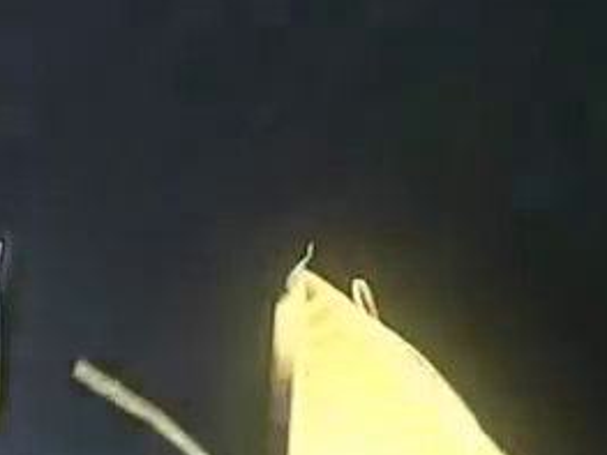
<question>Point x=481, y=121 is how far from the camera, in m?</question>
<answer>0.235 m</answer>
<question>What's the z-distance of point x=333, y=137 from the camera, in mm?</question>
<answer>235 mm</answer>
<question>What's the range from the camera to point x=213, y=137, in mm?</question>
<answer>235 mm</answer>
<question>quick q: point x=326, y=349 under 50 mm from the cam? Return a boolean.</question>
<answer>False</answer>
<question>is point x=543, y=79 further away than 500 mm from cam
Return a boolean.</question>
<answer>False</answer>
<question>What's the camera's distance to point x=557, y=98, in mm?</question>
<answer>236 mm</answer>
